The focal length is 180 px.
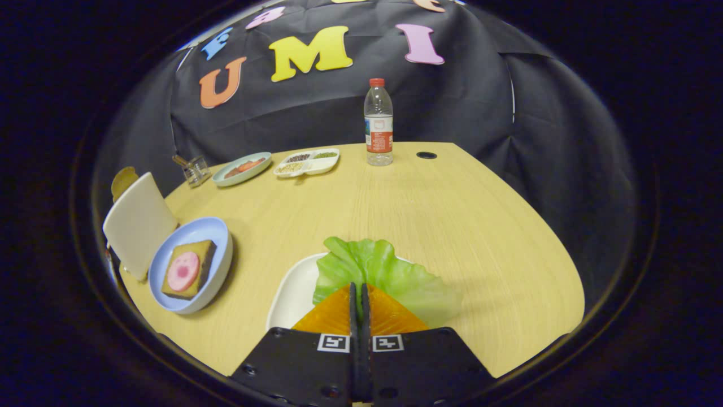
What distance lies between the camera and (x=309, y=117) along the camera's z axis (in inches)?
25.51

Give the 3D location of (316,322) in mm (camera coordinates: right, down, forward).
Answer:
(-28, 74, 79)

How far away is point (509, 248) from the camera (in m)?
0.193

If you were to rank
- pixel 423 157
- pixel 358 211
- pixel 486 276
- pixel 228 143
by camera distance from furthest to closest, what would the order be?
pixel 228 143
pixel 423 157
pixel 358 211
pixel 486 276

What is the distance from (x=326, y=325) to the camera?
77 millimetres

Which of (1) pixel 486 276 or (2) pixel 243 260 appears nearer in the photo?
(1) pixel 486 276

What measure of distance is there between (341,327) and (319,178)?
35.8 cm

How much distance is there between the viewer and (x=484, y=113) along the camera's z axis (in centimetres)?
55.1

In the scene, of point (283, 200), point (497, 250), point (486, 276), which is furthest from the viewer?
point (283, 200)

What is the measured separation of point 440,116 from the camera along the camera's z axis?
2.047 feet

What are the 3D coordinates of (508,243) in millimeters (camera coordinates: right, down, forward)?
(209, 61, 201)

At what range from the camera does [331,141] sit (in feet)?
2.367

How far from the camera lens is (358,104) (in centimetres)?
61.9

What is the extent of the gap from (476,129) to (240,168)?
0.920 m

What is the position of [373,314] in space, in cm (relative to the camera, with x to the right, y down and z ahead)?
(0.4, 7.5, 9.1)

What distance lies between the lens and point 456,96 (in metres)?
0.545

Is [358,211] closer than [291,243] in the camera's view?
No

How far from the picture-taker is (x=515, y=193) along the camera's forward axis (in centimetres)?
30.5

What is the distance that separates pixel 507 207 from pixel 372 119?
1.132 feet

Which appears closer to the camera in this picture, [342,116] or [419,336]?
[419,336]

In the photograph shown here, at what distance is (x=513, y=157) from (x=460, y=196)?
0.601m

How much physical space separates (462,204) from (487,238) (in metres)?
0.089

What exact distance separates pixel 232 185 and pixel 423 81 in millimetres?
804
